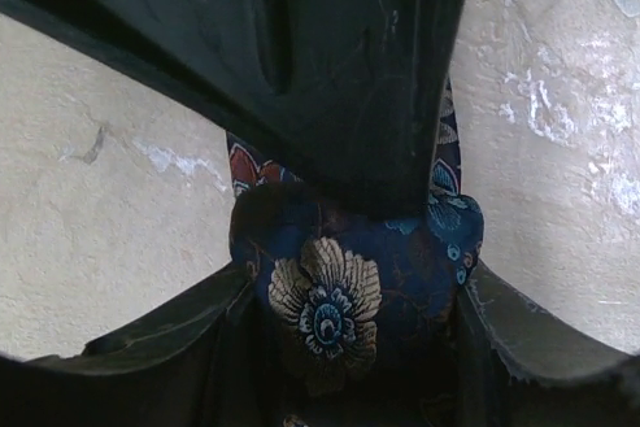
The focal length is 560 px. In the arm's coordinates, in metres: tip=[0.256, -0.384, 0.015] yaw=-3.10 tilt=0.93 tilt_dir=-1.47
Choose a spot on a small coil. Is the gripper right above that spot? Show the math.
Small coil: pixel (351, 303)
Where the gripper would land: (367, 234)
Offset right in the image ≈ 0.003 m
Offset up in the image ≈ -0.008 m
Image right, in the arm's axes = (cos(yaw), sin(yaw)) = (cos(-3.10), sin(-3.10)) = (-0.999, -0.042)
Image up, in the arm's axes = (-sin(yaw), cos(yaw)) = (0.042, -0.999)
Move = offset right * image right + offset up * image up = 0.003 * (-0.999, -0.042) + (-0.008) * (0.042, -0.999) = (-0.003, 0.008) m
Target = tip + move = (0.256, -0.384) + (-0.003, 0.008) = (0.253, -0.376) m
Distance to move = sqrt((-0.003)^2 + 0.008^2) = 0.009 m
Lined up (within 0.02 m)? 0.009 < 0.02, so yes
